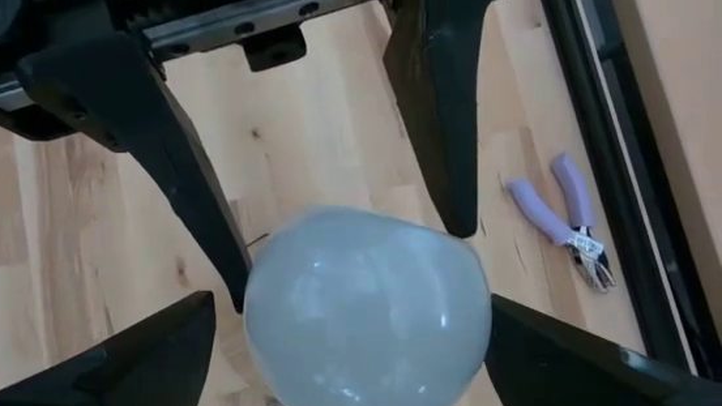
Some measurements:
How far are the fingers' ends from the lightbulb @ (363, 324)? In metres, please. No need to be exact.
0.02m
